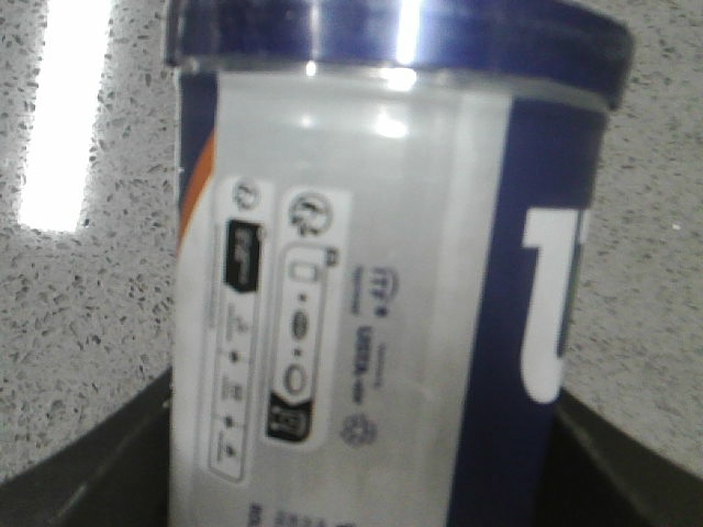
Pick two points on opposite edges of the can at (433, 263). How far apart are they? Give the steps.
True size ≈ 6.0 cm
Opposite edges: (178, 263), (578, 263)
Size in the image = 578 − 178 = 400 px
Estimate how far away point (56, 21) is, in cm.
16.6
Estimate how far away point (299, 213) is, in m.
0.071
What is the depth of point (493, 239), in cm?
7.3
